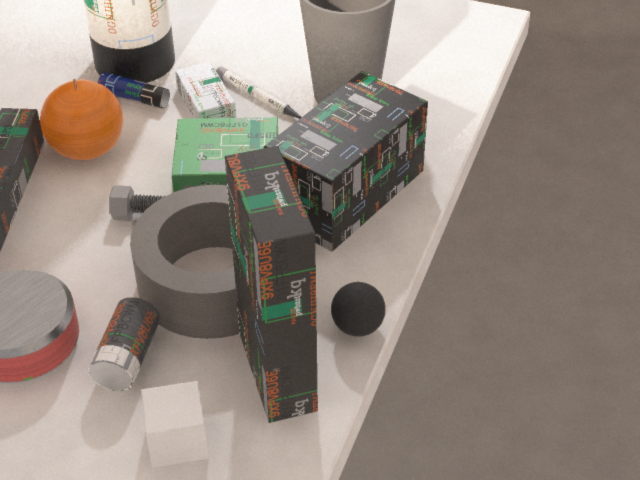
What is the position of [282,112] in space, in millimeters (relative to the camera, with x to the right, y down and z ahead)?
(-33, -113, 1040)

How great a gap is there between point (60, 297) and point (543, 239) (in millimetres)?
1425

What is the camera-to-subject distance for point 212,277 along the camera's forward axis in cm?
83.2

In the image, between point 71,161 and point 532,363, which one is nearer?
point 71,161

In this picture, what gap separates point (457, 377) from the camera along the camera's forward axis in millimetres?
1901

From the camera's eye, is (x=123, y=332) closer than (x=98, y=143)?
Yes

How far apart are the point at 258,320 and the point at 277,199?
0.084 meters

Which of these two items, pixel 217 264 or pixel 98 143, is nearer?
pixel 217 264

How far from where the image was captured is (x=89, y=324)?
86.5 centimetres

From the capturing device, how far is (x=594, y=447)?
70.84 inches

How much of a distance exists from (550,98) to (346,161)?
163.9 centimetres

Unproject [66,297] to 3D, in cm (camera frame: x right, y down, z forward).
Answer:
(-18.2, 4.1, 83.7)

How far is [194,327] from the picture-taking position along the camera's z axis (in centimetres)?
84.7

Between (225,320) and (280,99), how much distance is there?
288 millimetres

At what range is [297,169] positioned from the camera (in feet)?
2.905

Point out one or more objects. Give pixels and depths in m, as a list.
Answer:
- pen [256, 92]: 1.055 m

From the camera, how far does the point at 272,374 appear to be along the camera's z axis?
0.764 meters

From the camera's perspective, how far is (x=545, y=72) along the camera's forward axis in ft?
8.212
